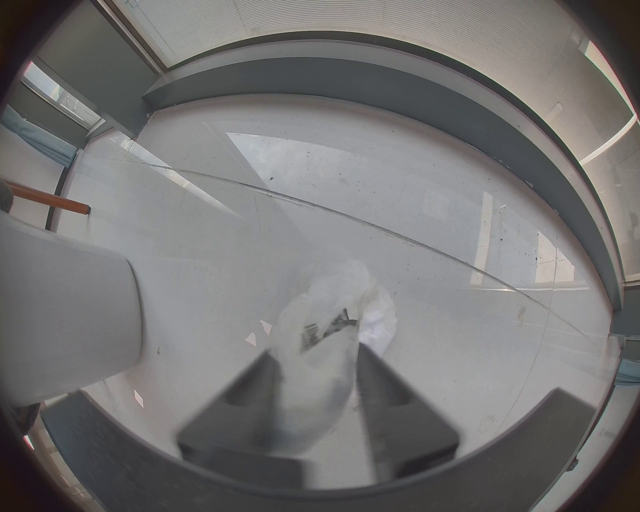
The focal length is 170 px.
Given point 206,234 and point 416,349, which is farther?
point 206,234

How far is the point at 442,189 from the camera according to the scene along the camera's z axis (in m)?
0.134

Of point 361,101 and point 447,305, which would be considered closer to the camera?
point 447,305

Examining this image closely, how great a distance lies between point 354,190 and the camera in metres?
0.143

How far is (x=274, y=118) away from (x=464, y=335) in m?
0.295

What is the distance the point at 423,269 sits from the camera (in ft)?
0.421

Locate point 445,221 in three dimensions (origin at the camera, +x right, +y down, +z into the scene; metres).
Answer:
(0.111, -0.030, 0.130)

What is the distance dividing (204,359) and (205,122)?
302mm

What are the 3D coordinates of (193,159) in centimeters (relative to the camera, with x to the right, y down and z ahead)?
(-15.8, -12.2, 17.2)

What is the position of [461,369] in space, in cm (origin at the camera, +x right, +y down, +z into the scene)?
(12.6, 10.0, 10.8)

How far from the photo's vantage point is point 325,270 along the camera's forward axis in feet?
0.456

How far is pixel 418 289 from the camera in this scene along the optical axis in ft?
0.417

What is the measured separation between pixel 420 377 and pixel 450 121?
0.811ft

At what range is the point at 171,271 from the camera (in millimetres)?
156

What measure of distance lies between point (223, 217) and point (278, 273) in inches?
3.20

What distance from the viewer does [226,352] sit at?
5.37 inches

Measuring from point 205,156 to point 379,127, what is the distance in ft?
0.669

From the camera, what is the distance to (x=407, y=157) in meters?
0.142

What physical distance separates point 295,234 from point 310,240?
1.4cm

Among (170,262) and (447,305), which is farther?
(170,262)

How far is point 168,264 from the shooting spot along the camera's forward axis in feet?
0.516
